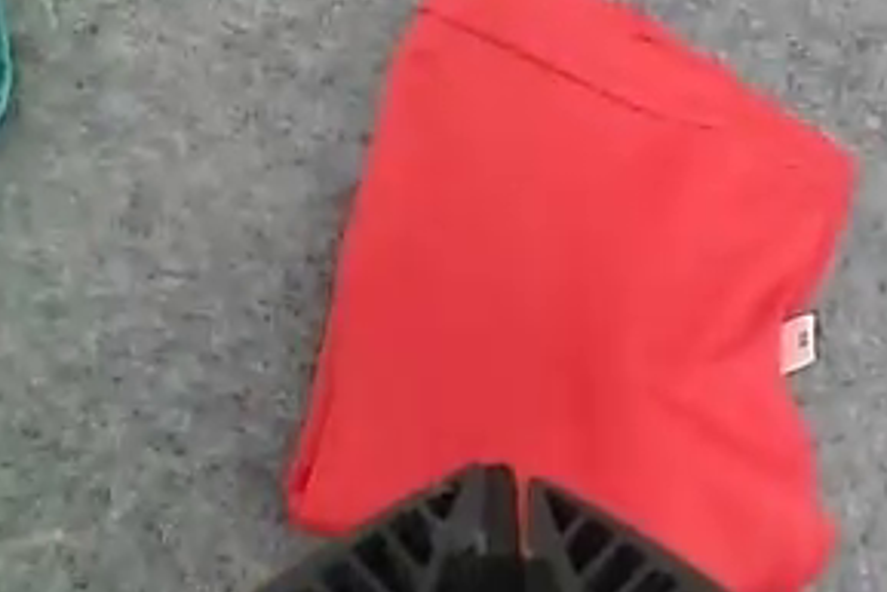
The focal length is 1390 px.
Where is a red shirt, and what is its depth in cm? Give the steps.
Pixel: (575, 280)
Edge pixels: (344, 232), (808, 307)
Apparent size = sqrt((808 - 344)^2 + (307 - 232)^2) = 470 px
True size: about 12.5 cm
Depth = focal length * true size / apparent size = 1390 * 12.5 / 470 = 37.0 cm
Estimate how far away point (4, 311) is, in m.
0.327
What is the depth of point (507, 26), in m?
0.366
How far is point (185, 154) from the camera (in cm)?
35.9
